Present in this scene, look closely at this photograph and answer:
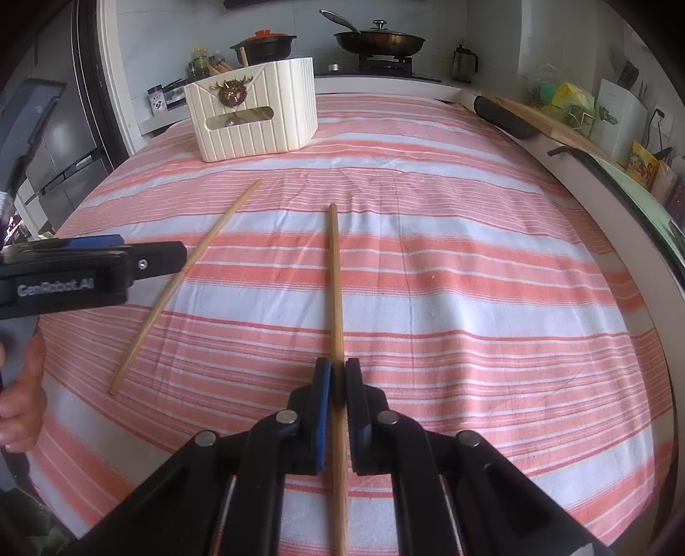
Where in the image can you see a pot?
(266, 43)

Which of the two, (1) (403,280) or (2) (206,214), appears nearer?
(1) (403,280)

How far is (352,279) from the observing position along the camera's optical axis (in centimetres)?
16.3

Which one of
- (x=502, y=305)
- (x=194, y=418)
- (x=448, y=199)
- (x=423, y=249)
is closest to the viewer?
(x=194, y=418)

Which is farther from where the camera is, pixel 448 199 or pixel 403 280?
pixel 448 199

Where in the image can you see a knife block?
(620, 115)

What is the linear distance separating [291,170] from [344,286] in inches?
6.82

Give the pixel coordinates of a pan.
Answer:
(380, 41)

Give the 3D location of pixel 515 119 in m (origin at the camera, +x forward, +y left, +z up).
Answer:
(0.313, -0.321, 0.319)

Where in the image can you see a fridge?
(56, 141)

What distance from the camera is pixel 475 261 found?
0.167m

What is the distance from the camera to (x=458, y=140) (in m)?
0.320

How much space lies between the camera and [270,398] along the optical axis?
11.7 centimetres

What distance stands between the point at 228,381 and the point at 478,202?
0.818 ft

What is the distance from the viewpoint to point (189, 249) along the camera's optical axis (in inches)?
7.41

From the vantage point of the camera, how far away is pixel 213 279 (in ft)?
0.546

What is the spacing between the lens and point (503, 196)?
0.223 meters

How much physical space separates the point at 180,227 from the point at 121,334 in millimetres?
115

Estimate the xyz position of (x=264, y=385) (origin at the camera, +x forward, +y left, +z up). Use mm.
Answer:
(122, 37, -44)

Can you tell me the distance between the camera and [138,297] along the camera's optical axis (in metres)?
0.158

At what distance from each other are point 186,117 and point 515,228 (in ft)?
2.929
